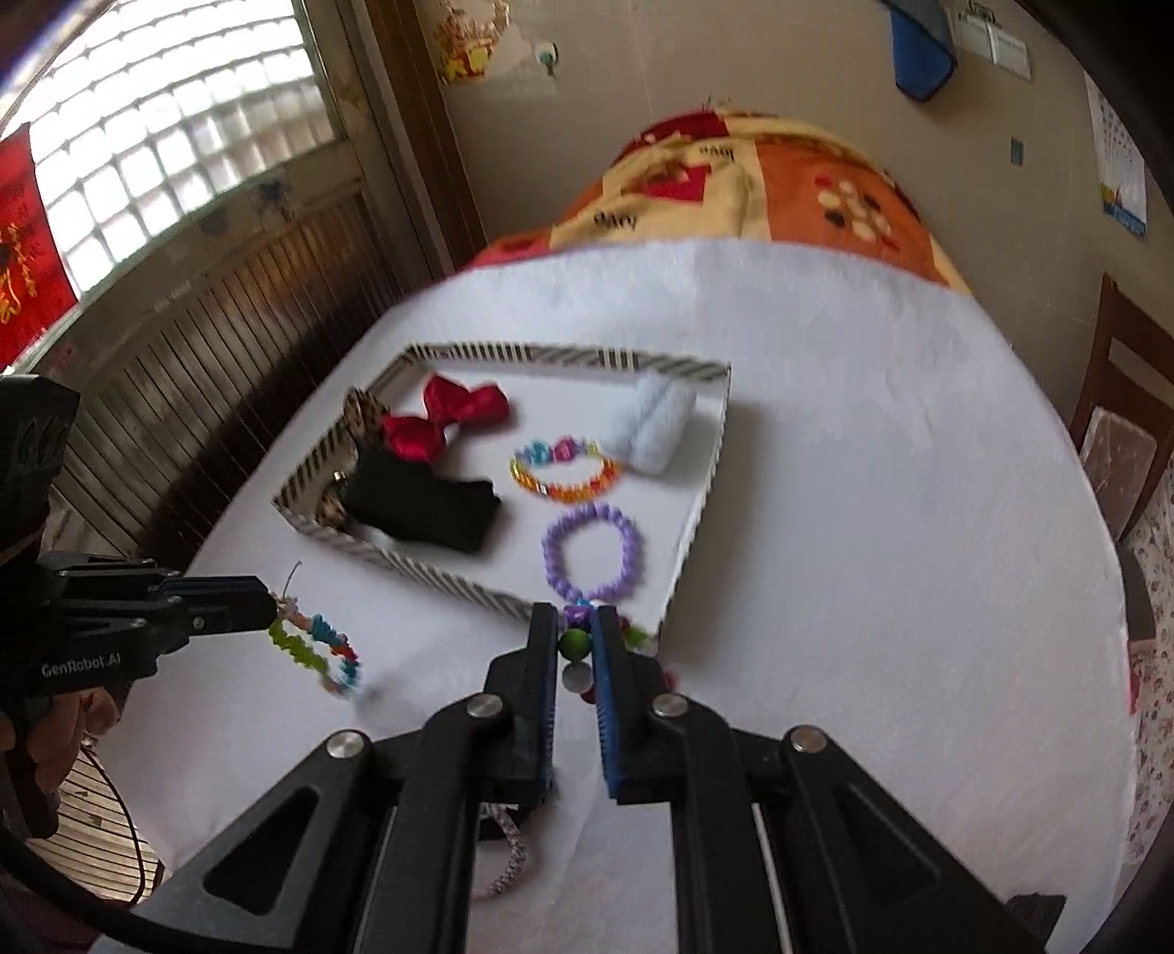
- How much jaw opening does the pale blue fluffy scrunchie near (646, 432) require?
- About 43 mm.
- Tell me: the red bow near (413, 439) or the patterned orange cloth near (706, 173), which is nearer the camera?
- The red bow.
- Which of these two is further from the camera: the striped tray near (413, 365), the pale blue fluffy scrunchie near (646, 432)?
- The striped tray.
